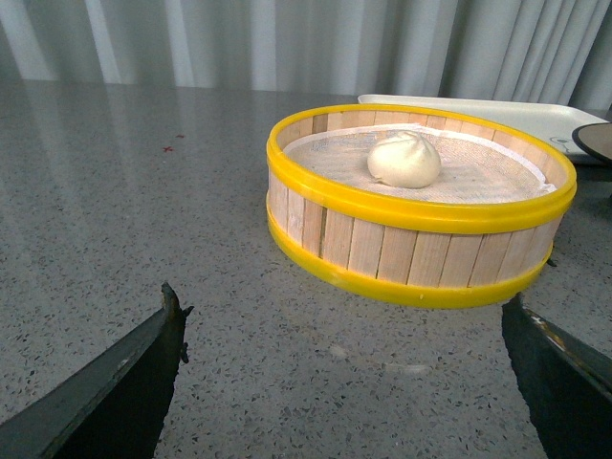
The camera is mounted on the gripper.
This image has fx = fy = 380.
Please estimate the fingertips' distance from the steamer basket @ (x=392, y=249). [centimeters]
11.5 cm

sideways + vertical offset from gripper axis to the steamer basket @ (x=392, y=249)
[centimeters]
right by 3.9 cm, then down by 4.2 cm

